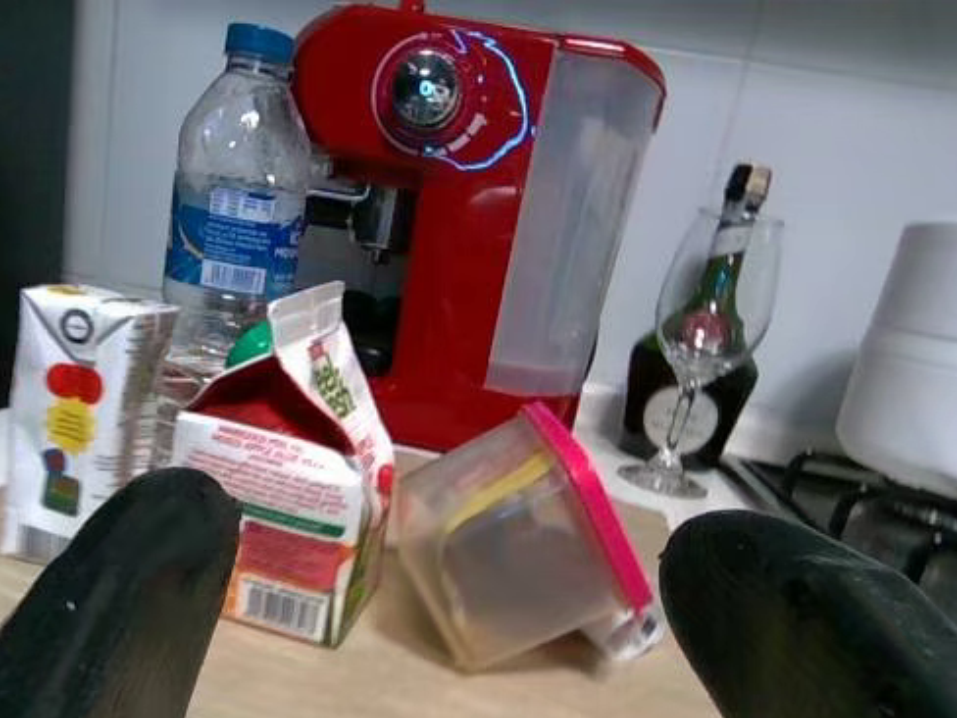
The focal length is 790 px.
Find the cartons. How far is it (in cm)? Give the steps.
Location: (279, 489)
Endpoints: (251, 357), (342, 641)
Apparent size = sqrt((342 - 251)**2 + (641 - 357)**2) = 298 px
Physical size ~ 9.6 cm
Depth = focal length * physical size / apparent size = 790 * 9.6 / 298 = 25.4 cm
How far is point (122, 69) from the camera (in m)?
0.714
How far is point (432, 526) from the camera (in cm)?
25.5
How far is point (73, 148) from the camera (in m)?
0.695
